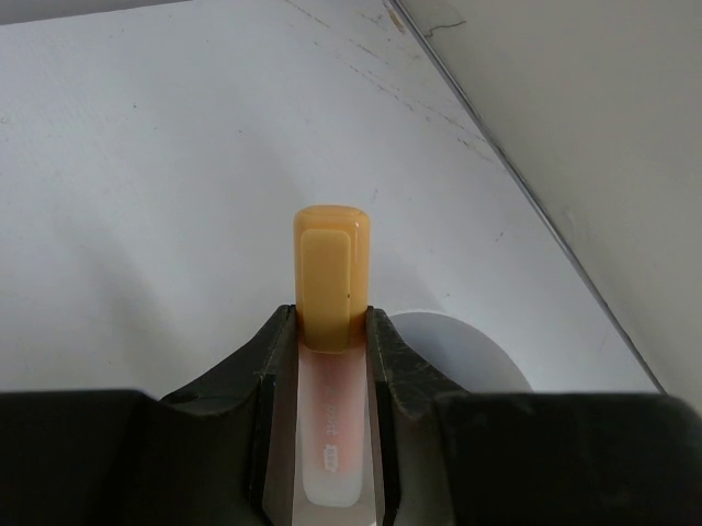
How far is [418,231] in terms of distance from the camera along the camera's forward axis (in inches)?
13.94

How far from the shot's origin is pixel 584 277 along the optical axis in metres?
0.437

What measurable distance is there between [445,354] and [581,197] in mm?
286

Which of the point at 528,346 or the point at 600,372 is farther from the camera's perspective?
the point at 600,372

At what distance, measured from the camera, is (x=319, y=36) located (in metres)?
0.378

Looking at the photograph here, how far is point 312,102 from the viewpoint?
0.349 m

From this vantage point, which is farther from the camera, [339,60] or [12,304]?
[339,60]

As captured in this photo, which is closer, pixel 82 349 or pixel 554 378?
pixel 82 349

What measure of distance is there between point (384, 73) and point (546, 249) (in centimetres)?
23.0

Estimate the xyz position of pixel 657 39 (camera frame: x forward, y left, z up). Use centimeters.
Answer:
(32.8, -23.4, 17.7)

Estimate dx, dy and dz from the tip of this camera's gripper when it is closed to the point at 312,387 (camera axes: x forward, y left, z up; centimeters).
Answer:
(0.1, 0.9, -2.5)

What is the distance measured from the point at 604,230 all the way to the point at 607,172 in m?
0.060

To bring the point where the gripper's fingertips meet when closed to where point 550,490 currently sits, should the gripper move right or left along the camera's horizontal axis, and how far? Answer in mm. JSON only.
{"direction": "right", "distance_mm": 19}

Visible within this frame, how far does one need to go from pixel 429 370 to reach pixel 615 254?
421 mm

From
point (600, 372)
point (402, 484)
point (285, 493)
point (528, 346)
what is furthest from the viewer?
point (600, 372)

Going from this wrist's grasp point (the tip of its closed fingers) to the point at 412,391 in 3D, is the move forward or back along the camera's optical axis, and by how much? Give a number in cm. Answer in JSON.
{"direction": "back", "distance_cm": 7.4}

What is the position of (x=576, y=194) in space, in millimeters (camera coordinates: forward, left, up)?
(429, -224, 75)

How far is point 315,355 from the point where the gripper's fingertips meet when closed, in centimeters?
1.6

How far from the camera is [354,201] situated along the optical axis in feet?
1.099

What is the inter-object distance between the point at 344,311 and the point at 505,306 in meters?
0.270

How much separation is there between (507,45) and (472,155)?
0.110 m

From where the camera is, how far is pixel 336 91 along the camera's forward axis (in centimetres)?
36.4

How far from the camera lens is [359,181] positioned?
0.344 metres

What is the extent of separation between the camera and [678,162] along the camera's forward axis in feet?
1.161

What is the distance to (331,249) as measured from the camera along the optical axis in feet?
0.420

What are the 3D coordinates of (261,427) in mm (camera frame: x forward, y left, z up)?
(79, 17, -29)

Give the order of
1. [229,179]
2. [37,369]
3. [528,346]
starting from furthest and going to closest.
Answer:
[528,346] → [229,179] → [37,369]
